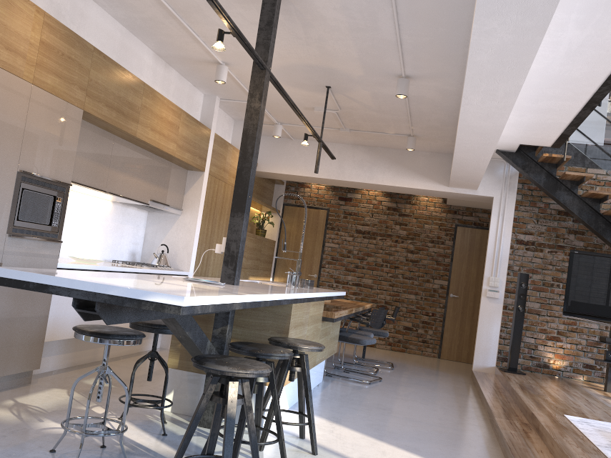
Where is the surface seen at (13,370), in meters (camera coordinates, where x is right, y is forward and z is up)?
(-1.94, 4.19, -0.94)

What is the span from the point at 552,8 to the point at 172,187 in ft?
15.2

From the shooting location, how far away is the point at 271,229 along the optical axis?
1052 cm

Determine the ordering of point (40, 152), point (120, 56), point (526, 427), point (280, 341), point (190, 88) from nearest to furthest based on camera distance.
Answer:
point (280, 341), point (40, 152), point (526, 427), point (120, 56), point (190, 88)

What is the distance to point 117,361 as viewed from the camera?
5.78 metres

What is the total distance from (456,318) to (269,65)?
6.77m

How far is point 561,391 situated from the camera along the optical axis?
6.54 metres

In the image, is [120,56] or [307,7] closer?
[307,7]

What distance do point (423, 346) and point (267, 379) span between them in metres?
7.04

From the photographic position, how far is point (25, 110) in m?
3.98

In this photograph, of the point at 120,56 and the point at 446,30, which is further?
the point at 120,56

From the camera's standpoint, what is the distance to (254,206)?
992cm

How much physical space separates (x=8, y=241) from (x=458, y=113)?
4414 millimetres

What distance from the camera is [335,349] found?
634 centimetres

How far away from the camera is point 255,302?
3.25 meters

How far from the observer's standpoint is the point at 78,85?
451 cm

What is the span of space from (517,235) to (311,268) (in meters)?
3.51

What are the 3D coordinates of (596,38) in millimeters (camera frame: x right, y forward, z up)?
(1939, 4230, 1272)

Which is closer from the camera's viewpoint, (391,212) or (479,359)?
(479,359)

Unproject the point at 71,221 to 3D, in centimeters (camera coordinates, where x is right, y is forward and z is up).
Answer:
(-210, 569, 6)

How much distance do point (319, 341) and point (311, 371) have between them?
45cm

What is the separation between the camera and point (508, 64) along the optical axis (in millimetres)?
3713

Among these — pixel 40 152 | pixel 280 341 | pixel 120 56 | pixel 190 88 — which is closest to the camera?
pixel 280 341
